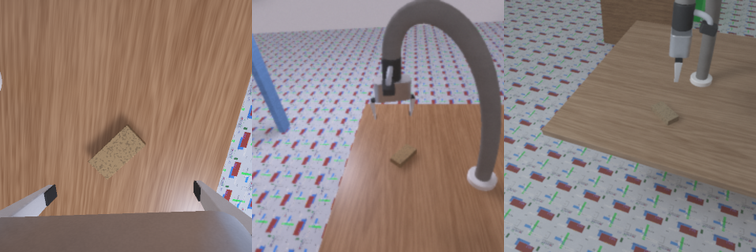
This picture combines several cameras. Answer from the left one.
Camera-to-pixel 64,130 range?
~358 mm

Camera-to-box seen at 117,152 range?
~328 mm

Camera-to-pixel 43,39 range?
~347 mm

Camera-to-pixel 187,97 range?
~328 mm

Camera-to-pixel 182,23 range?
~319 mm

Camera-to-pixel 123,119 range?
~344 mm

